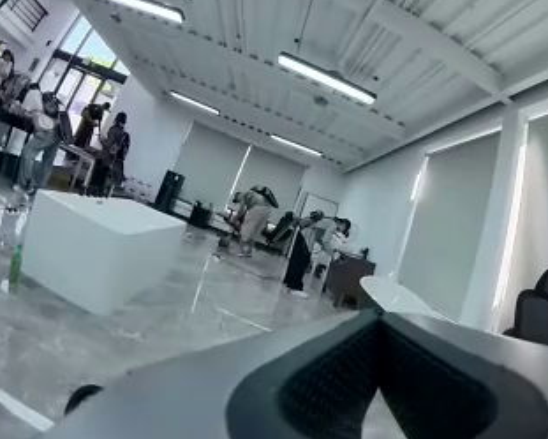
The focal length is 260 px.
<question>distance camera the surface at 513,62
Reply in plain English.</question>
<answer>The distance from the camera to the surface at 513,62 is 1.44 m.</answer>
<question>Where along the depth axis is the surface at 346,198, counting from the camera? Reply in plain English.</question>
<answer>Relative to the camera, the surface at 346,198 sits at a depth of 5.58 m.</answer>
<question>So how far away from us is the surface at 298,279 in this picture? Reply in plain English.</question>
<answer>By my estimate, the surface at 298,279 is 3.85 m from the camera.</answer>
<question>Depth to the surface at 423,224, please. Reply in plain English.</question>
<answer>By my estimate, the surface at 423,224 is 3.09 m from the camera.</answer>
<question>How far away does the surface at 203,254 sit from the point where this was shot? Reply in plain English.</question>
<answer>The camera sees the surface at 203,254 at a depth of 4.60 m.</answer>
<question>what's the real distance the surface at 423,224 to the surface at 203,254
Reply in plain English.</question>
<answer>The 3D distance between the surface at 423,224 and the surface at 203,254 comes to 3.47 m.</answer>
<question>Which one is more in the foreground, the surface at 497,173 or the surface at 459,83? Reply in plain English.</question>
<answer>Between the surface at 497,173 and the surface at 459,83, the one closer to the camera is the surface at 497,173.</answer>
